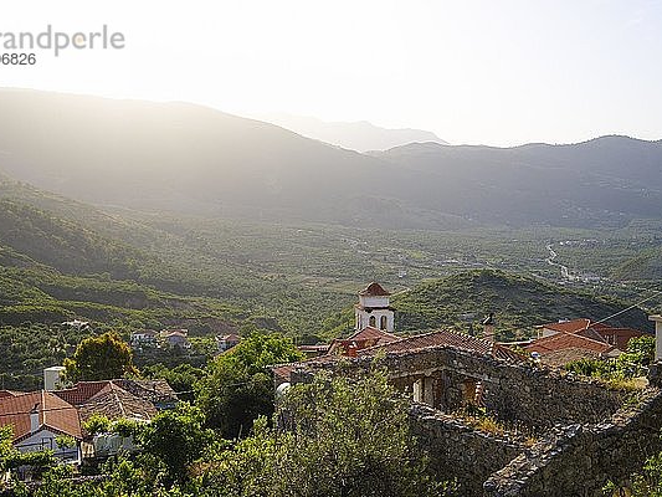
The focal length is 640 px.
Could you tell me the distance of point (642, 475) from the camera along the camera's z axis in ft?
20.0

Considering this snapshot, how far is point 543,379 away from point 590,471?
2429mm

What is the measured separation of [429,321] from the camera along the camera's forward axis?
51906 mm

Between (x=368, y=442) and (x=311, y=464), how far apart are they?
60 centimetres

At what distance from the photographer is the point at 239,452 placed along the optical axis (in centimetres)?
837

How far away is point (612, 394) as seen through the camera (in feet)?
25.5

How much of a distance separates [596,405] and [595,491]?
200 cm

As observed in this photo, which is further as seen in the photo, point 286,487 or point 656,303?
point 656,303

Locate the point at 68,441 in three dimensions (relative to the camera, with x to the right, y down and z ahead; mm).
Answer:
(-6072, 4477, 14798)

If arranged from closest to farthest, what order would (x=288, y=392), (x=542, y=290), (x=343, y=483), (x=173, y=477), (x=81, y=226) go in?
(x=343, y=483)
(x=288, y=392)
(x=173, y=477)
(x=542, y=290)
(x=81, y=226)

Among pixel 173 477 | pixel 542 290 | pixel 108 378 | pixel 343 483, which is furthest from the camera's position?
pixel 542 290

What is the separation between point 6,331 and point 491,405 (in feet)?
131

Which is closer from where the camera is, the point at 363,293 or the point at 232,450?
the point at 232,450

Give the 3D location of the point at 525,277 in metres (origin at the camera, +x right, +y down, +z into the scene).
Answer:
(20.75, 3.12, 69.10)

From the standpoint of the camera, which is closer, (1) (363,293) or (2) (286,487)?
(2) (286,487)

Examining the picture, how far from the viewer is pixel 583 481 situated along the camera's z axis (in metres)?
6.05

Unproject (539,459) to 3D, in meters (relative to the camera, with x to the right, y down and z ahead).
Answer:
(1.84, 1.86, 5.73)

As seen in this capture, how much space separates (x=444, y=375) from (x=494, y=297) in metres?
52.7

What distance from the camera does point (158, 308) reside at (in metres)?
60.7

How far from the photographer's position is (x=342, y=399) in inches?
270

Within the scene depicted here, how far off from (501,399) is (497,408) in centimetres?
14

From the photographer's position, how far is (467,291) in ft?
203

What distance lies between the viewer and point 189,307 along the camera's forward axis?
6383cm
